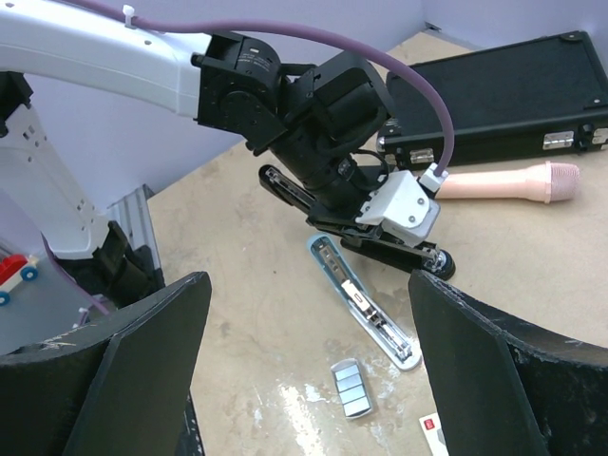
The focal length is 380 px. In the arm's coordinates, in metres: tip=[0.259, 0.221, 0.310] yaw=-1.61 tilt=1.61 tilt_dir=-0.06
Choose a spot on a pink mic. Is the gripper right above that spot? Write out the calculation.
Pink mic: at (547, 182)
Going straight down, the gripper lands at: (414, 447)
Gap right in the picture ≈ 0.209 m
Gap up in the picture ≈ 0.246 m
Picture right, in the arm's axes = (cos(yaw), sin(yaw)) = (cos(-1.61), sin(-1.61)) = (-0.039, -0.999)
Picture up, in the arm's axes = (-sin(yaw), cos(yaw)) = (0.999, -0.039)
Move = gap right × picture right + gap up × picture up = 0.209 × (-0.039, -0.999) + 0.246 × (0.999, -0.039) = (0.238, -0.218) m
Target = tip + move = (0.259, 0.221) + (0.238, -0.218) = (0.497, 0.003) m
Distance to move = √(0.238² + (-0.218)²) = 0.323 m
Lined up (within 0.02 m)? 0.323 ≥ 0.02, so no
